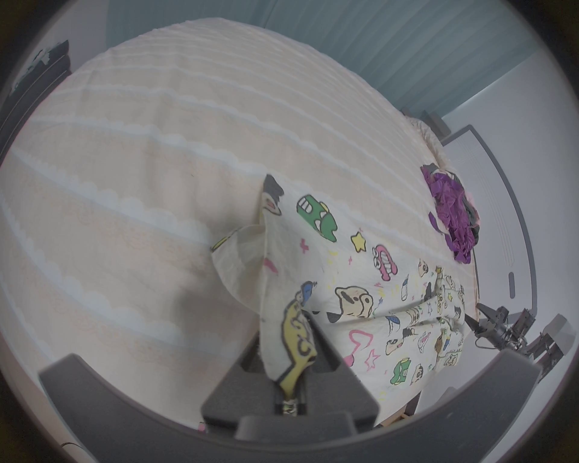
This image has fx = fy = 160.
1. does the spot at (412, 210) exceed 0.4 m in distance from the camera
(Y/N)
N
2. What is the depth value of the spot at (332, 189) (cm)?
I'd estimate 18.6 cm.
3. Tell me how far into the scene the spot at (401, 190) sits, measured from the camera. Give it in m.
Estimated at 0.285 m.
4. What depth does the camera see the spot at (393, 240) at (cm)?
Depth: 21.3 cm.
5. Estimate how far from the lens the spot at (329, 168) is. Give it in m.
Somewhere near 0.197 m.
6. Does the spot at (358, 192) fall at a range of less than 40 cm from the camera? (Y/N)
Y
